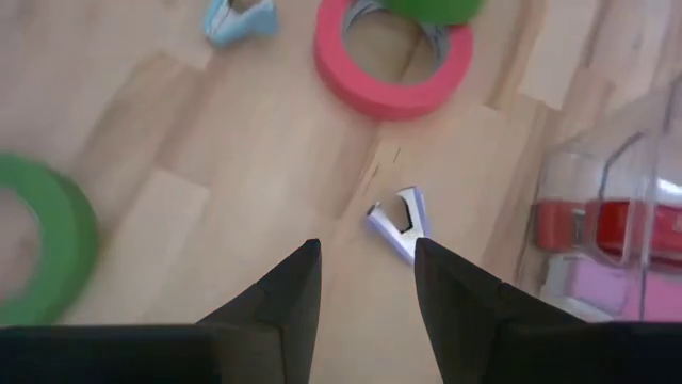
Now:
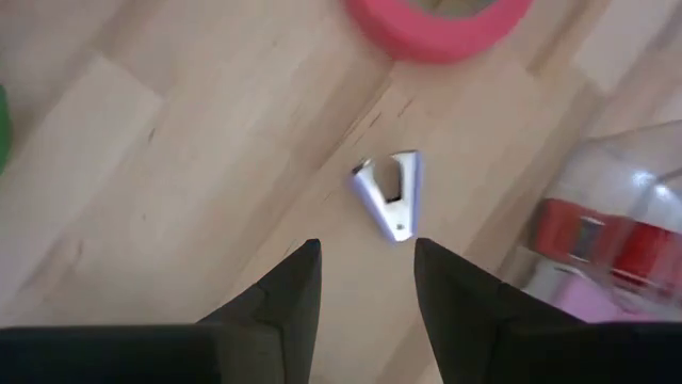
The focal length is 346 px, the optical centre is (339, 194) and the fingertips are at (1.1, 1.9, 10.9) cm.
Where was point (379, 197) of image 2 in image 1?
[394, 229]
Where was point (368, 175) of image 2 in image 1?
[380, 213]
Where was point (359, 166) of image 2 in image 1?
[371, 208]
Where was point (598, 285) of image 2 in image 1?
[599, 262]
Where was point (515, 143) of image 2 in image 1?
[495, 163]
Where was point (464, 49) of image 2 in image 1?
[430, 102]
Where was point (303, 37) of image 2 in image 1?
[304, 121]
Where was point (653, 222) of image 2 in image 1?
[613, 198]
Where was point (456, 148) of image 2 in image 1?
[447, 177]
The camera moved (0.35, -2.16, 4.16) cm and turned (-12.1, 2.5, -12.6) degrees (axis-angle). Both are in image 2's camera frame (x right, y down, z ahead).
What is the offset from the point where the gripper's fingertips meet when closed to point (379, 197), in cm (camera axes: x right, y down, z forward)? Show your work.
Match in image 1: (394, 229)
Lens distortion: small
With the camera's turn undone = (394, 229) rotated by (12.1, -2.5, 12.6) degrees = (378, 166)
Disparity in y = 166 - 197 = -31 px
Pixels from centre = 166 - 194 = -28 px
Depth = (focal length · move down - pixels from centre · move ahead) / disparity = (346 · (-2.16) - (-28) · 4.16) / (-31) = (-747.36 - (-116.48)) / (-31) = -630.88 / (-31) = 20.4 cm
Right of the camera = (x - centre x) · depth / focal length = (379 - 339) · 20.4 / 346 = 2.4 cm
Down from the camera = (y - centre y) · depth / focal length = (197 - 194) · 20.4 / 346 = 0.2 cm
From the fingertips = (right, down, depth) - fingertips = (2.4, 0.2, 20.4) - (1.1, 1.9, 10.9) = (1.3, -1.7, 9.5) cm
Between the fingers? no
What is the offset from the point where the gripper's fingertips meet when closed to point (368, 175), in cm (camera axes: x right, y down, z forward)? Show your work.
Match in image 1: (380, 213)
Lens distortion: small
With the camera's turn undone = (380, 213) rotated by (12.1, -2.5, 12.6) degrees = (368, 147)
Disparity in y = 147 - 175 = -28 px
Pixels from centre = 147 - 194 = -47 px
Depth = (focal length · move down - pixels from centre · move ahead) / disparity = (346 · (-2.16) - (-47) · 4.16) / (-28) = (-747.36 - (-195.52)) / (-28) = -551.84 / (-28) = 19.7 cm
Right of the camera = (x - centre x) · depth / focal length = (368 - 339) · 19.7 / 346 = 1.7 cm
Down from the camera = (y - centre y) · depth / focal length = (175 - 194) · 19.7 / 346 = -1.1 cm
From the fingertips = (right, down, depth) - fingertips = (1.7, -1.1, 19.7) - (1.1, 1.9, 10.9) = (0.6, -3.0, 8.8) cm
Between the fingers? no
